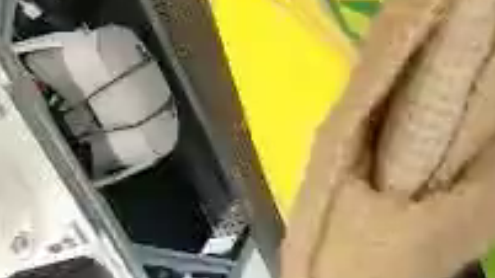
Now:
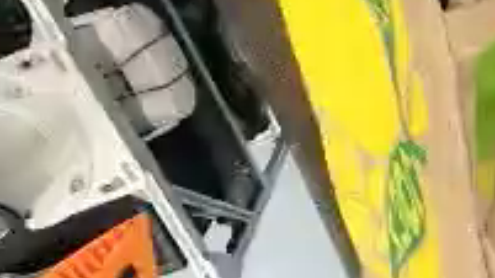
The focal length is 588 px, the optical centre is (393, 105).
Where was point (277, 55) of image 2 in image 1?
[245, 147]
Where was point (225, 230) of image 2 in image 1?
out of view
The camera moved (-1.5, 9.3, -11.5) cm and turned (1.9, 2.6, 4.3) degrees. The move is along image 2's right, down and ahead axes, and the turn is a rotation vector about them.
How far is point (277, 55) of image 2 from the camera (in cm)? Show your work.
In image 1: (245, 147)
Lens distortion: small
Without the rotation = (245, 147) rotated by (-1.9, -2.6, -4.3) degrees = (220, 179)
Parallax in y = 179 - 55 = 124 px
Pixels from centre = 179 - 105 = 74 px
Depth = (focal length * move down - pixels from centre * move ahead) / parallax = (588 * 9.3 - 74 * (-11.5)) / 124 = (5468.4 - (-851)) / 124 = 6319.4 / 124 = 51.0 cm
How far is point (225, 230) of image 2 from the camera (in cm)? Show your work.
In image 1: out of view, so can't triangulate
Depth ~ 83.0 cm
